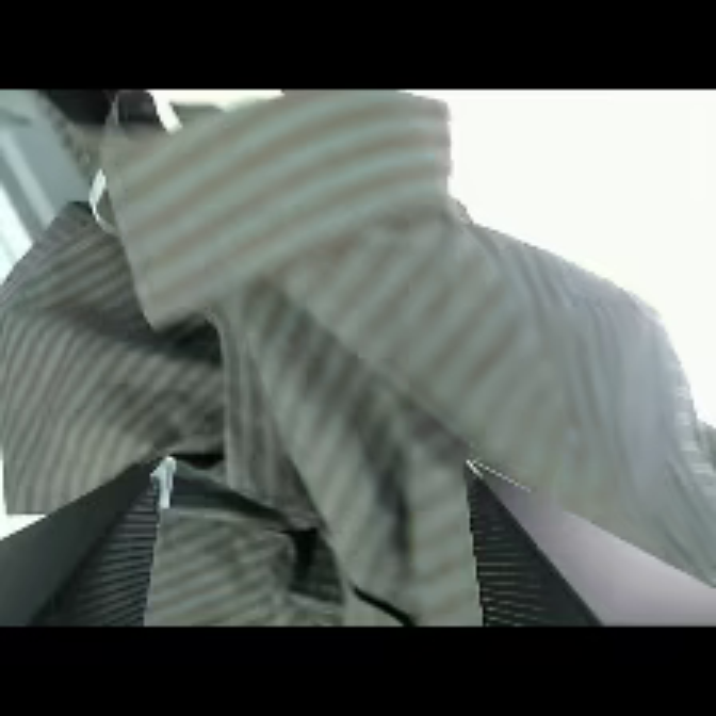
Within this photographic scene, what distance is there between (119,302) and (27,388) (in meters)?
0.083

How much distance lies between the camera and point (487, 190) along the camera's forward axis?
19.46 inches

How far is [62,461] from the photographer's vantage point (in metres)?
0.463

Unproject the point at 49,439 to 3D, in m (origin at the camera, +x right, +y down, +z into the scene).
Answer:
(-0.168, 0.027, 0.471)

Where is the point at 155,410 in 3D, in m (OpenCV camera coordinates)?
(-0.093, 0.008, 0.438)

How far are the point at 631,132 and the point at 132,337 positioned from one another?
34.9 cm

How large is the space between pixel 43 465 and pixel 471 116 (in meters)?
0.371

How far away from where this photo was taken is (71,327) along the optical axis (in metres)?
0.487

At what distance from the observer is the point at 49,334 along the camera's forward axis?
1.609 feet

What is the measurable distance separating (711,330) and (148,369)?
1.128 ft

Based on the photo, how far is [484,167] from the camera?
49.7 centimetres

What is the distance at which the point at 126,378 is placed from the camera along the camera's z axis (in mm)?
452

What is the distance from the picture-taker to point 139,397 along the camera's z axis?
44.4cm

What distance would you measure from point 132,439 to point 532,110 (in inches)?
13.47

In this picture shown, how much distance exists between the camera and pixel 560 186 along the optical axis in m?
0.483

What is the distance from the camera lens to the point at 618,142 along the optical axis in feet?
1.576

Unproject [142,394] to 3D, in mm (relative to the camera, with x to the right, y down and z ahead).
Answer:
(-102, -2, 444)

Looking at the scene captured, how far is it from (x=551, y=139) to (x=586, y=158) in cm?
2.7
